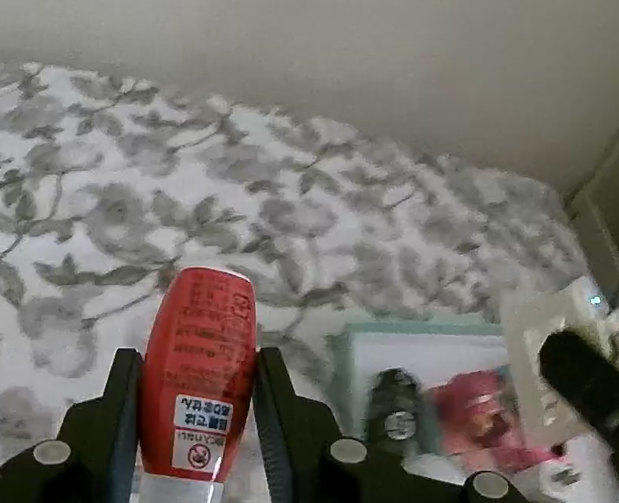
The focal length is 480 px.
Does the point at 334,162 appear closer to the camera than the white clip at 534,328 in this picture?
A. Yes B. No
Answer: B
How far away from the viewer does the small red bottle at 201,374 sit?
A. 36 centimetres B. 11 centimetres C. 24 centimetres D. 16 centimetres
Answer: B
What depth does the camera see the point at 428,317 at?
A. 60 centimetres B. 40 centimetres
Answer: B
Give me the range from the camera to the point at 125,229.
A. 35 centimetres B. 18 centimetres C. 9 centimetres
Answer: A
From the camera's viewpoint, is the point at 403,58 closer in than the point at 385,486?
A. No B. Yes
Answer: A
What distance separates the point at 571,33 from the camera?
A. 32 centimetres B. 81 centimetres C. 50 centimetres
Answer: C
